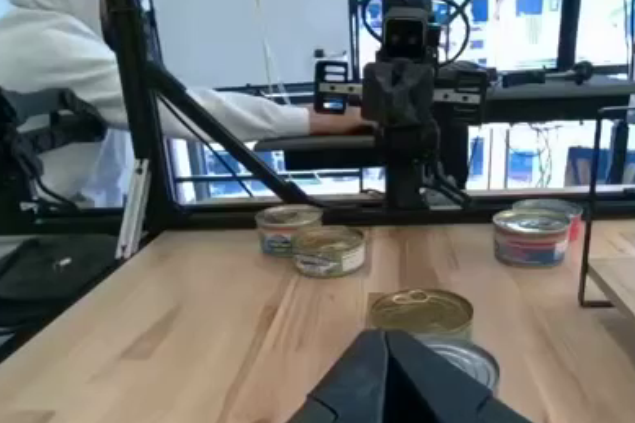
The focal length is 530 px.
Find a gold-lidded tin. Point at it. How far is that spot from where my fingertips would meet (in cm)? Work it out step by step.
Where the fingertips would meet: at (392, 351), depth: about 10.9 cm
Gold-lidded tin: at (327, 245), depth: about 60.4 cm
Forward = object depth - fingertip depth = 60.4 - 10.9 = 49.5 cm
Right of the fingertips: about -2.6 cm
Down from the fingertips: about -3.6 cm
Distance = sqrt(forward^2 + right^2 + down^2) = sqrt(49.5^2 + (-2.6)^2 + (-3.6)^2) = 49.7 cm
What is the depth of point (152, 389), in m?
0.412
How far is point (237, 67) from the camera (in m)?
3.761
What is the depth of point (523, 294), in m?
0.530
